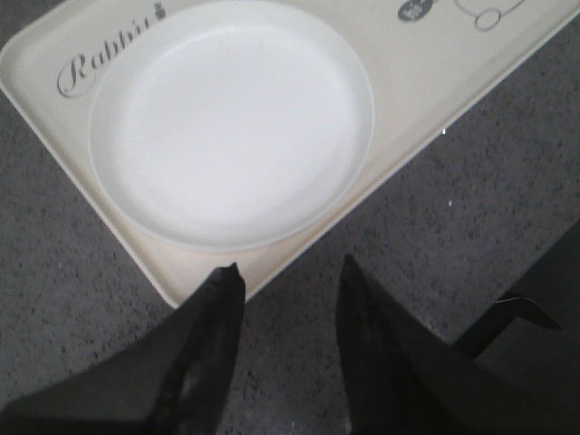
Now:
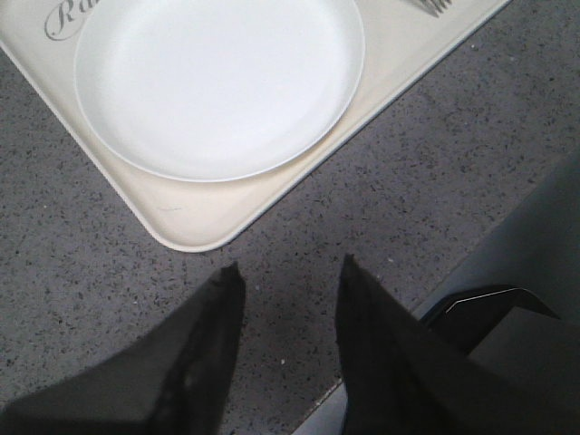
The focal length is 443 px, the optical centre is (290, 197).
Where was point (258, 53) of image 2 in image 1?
[270, 111]
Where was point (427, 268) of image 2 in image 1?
hidden
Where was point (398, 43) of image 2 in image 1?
[407, 103]
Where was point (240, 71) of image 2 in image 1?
[252, 129]
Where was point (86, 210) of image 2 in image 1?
[100, 270]
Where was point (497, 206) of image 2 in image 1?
[505, 274]
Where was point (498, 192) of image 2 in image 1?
[506, 260]
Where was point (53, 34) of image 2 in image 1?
[66, 91]
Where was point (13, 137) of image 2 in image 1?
[28, 193]
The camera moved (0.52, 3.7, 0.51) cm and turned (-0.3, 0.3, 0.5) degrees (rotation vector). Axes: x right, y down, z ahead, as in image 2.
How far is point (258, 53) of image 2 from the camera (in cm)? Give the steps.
In image 1: (270, 111)
Lens distortion: small
With the camera's turn undone = (270, 111) rotated by (0.3, -0.3, -0.5) degrees = (267, 109)
Parallax in y = 109 − 53 = 56 px
Pixels from centre = 109 − 197 = -88 px
Depth = (focal length × move down − pixels from centre × move ahead) / parallax = (443 × 3.7 − (-88) × 0.51) / 56 = (1639.1 − (-44.88)) / 56 = 1683.98 / 56 = 30.1 cm
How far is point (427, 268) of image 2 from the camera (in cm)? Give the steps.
In image 1: hidden, so can't triangulate
Depth ≈ 24.6 cm
